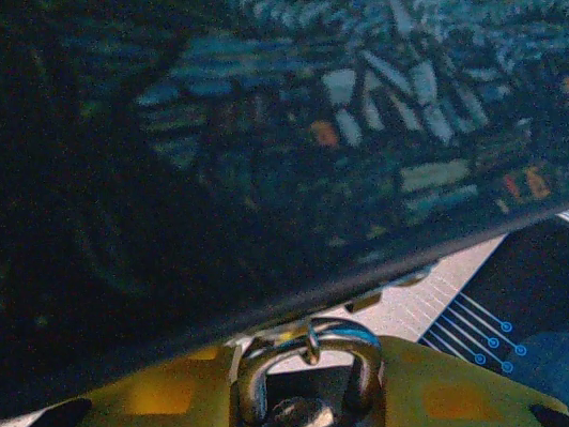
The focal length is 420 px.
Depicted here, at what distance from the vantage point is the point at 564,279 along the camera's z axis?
71.3 cm

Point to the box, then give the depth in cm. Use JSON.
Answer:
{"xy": [334, 109], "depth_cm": 6.1}

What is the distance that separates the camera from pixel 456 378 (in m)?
0.070

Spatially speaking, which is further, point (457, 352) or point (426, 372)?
point (457, 352)

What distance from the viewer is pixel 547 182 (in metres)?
0.061

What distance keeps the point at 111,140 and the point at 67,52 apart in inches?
0.52

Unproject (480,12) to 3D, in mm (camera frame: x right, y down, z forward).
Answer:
(32, -33, 66)

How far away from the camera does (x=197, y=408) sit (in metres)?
0.064

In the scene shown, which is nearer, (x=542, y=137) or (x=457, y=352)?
(x=542, y=137)

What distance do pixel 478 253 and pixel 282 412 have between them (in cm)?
71.1

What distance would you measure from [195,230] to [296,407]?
0.043 meters

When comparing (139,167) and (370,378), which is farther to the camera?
(370,378)

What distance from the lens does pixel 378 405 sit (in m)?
0.075

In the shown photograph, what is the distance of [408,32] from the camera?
0.210 ft

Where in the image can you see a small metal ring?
(311, 350)

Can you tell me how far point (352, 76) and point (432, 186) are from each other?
0.80 inches

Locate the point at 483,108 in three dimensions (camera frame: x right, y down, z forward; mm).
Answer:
(31, -16, 63)

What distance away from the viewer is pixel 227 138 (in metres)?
0.057

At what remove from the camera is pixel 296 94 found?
60 mm
